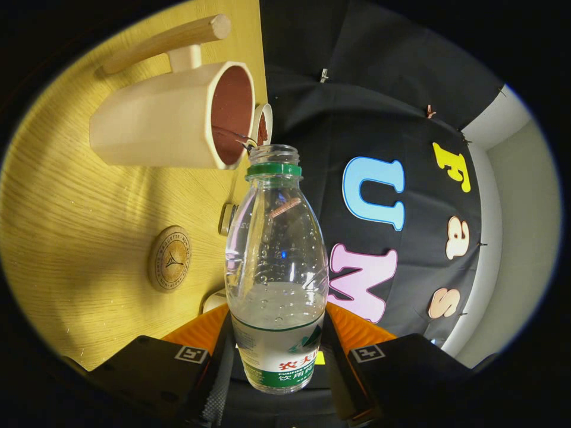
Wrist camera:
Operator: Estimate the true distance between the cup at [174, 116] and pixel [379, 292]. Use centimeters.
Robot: 82
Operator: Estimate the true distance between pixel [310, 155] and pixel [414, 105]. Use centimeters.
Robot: 88
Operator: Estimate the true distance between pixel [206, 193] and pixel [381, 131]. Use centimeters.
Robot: 90
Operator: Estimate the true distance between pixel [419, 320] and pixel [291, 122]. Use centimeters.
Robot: 123
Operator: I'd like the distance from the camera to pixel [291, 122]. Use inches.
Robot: 31
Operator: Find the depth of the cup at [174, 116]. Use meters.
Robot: 0.06
